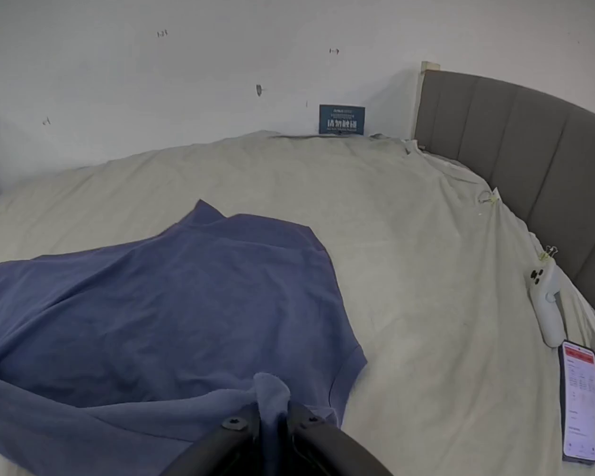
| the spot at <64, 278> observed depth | 300 mm |
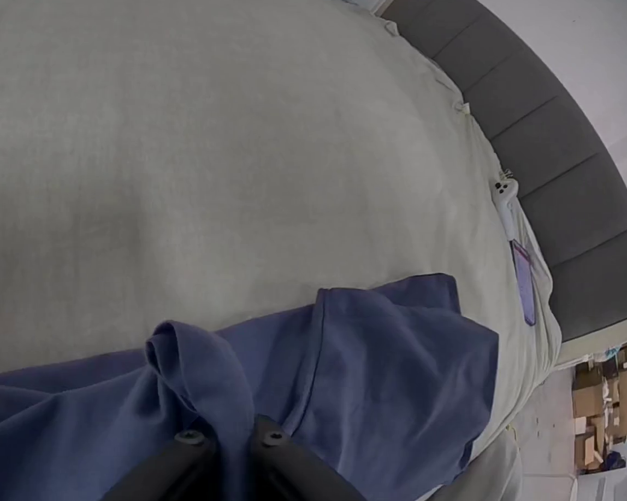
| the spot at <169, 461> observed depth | 63 mm |
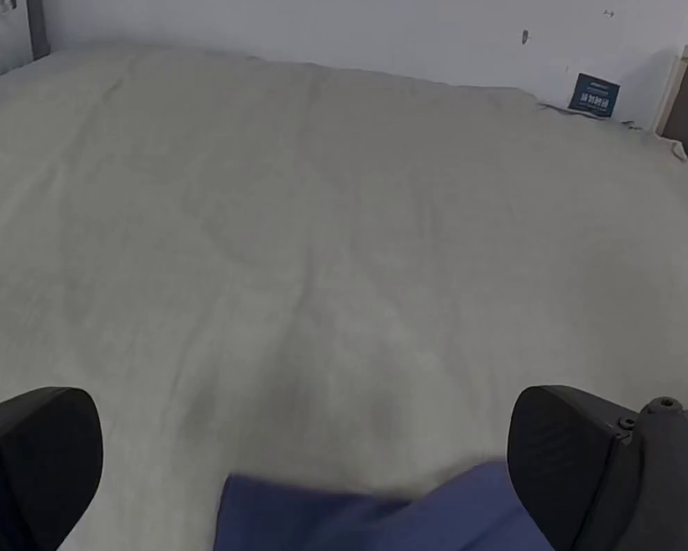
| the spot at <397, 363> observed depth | 330 mm |
